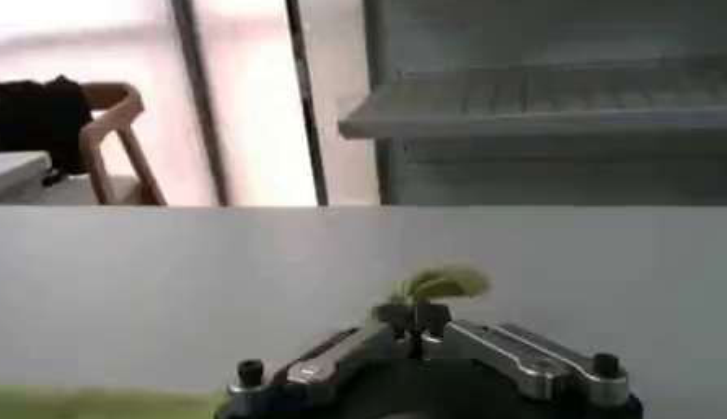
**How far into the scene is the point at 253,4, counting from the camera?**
167.7 cm.

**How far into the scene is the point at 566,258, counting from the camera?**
39.8 cm.

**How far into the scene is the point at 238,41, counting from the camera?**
174.5 cm.

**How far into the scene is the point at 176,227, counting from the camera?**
54.8 cm.

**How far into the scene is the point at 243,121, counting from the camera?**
186.5 cm.

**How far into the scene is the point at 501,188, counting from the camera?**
141.7 cm.

